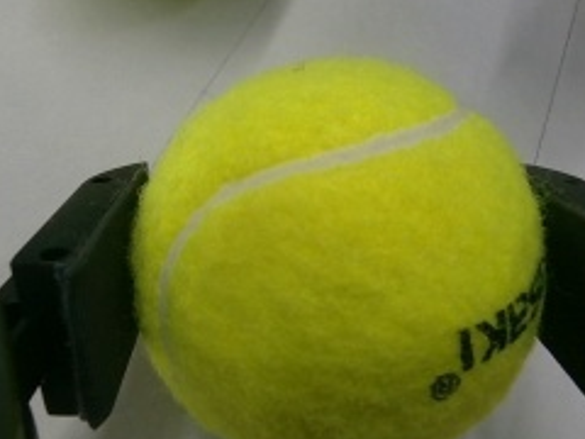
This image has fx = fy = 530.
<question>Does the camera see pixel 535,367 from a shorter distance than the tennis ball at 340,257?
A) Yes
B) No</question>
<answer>B)</answer>
